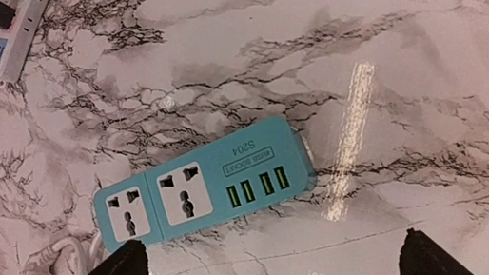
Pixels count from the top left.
Question: Does nudging the white power strip at column 8, row 48 toward the left edge of the picture mean closing in on the teal power strip at column 255, row 167 sideways?
Answer: no

Question: If a divider were set up midway between the white power strip at column 8, row 48 and the teal power strip at column 255, row 167, which compartment would the white power strip at column 8, row 48 end up in, from the camera's view: right or left?
Answer: left

Question: Which of the teal power strip at column 255, row 167 or the white power strip at column 8, row 48 would a ball rolled straight from the camera at constant speed hit first, if aimed at each in turn?
Answer: the teal power strip

